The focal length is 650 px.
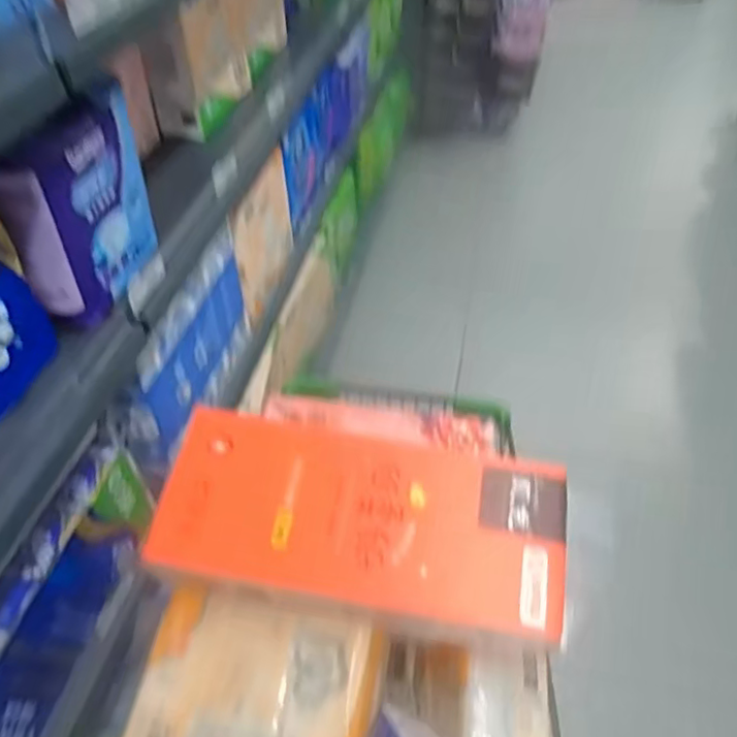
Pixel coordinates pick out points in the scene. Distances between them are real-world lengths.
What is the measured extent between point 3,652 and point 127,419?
371mm

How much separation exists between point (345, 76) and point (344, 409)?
1369mm

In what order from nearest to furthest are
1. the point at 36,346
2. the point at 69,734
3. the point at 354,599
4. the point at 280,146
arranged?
the point at 354,599 → the point at 36,346 → the point at 69,734 → the point at 280,146

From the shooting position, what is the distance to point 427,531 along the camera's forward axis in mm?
583

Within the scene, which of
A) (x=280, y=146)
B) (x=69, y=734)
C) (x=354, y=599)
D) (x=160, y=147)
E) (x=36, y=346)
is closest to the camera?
(x=354, y=599)

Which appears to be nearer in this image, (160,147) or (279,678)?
(279,678)

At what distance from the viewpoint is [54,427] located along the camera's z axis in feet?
2.432

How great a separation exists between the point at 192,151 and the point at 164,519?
89.2 centimetres

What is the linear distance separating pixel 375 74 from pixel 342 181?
0.587 m

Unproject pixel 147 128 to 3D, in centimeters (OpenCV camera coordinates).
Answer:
(-41.7, -45.2, 121.6)

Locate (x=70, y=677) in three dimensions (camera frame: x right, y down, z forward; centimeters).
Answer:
(-40.8, 42.3, 88.4)

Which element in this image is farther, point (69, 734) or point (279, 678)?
point (69, 734)

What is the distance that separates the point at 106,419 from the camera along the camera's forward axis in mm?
953

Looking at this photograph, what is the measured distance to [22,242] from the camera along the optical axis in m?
0.741

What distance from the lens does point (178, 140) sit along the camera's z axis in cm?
125.1

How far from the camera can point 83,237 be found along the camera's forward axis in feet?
2.668

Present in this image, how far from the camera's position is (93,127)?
2.532 feet

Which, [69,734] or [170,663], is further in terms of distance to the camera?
[69,734]

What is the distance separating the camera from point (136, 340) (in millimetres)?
885

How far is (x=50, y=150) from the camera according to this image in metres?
0.715

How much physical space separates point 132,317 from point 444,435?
454 mm

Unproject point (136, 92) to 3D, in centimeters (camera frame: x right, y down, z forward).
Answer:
(-42.0, -50.1, 117.2)

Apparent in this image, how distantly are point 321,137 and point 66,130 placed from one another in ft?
3.755
